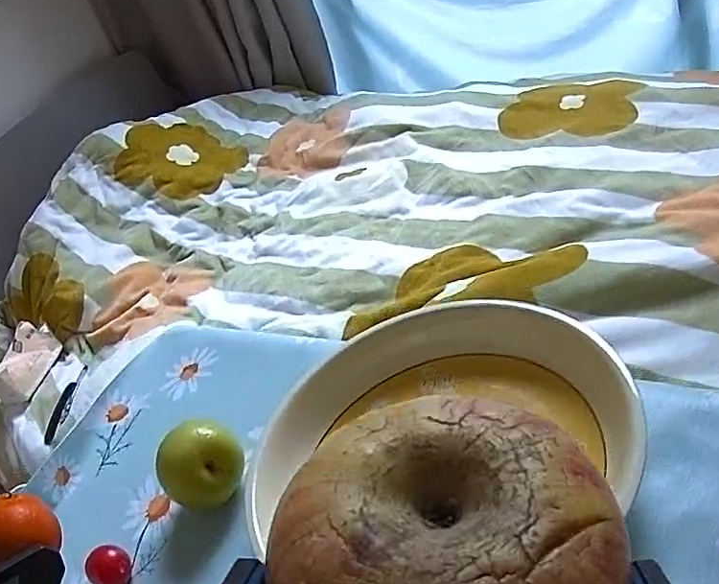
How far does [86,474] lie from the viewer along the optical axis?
16.59 inches

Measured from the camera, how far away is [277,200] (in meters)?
1.163

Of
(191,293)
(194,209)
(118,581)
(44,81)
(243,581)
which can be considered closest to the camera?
(243,581)

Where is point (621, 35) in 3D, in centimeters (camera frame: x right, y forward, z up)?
(61.5, 127.9, 67.9)

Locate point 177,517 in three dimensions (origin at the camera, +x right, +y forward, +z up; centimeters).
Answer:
(-12.0, 34.6, -13.8)

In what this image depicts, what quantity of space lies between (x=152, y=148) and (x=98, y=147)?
0.450 ft

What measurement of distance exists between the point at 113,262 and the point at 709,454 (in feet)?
3.655

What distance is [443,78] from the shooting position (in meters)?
1.566

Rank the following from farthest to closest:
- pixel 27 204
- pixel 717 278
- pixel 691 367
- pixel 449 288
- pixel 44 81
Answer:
1. pixel 44 81
2. pixel 27 204
3. pixel 449 288
4. pixel 717 278
5. pixel 691 367

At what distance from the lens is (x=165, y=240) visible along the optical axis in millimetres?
1167

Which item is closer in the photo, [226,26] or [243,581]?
[243,581]

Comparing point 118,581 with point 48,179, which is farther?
point 48,179

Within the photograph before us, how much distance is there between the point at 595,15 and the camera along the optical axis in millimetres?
1282

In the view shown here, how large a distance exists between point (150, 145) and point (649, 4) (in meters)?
1.225

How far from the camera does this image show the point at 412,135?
3.612ft

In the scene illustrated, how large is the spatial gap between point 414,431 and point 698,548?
18.8cm

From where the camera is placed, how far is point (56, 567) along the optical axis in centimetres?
17.6

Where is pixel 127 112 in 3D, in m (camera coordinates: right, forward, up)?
(-0.677, 1.580, 0.546)

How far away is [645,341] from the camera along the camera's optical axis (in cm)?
54.3

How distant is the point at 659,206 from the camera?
71.9cm

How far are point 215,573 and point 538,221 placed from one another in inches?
24.83

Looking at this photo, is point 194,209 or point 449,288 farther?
point 194,209

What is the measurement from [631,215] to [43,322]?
1.067 m
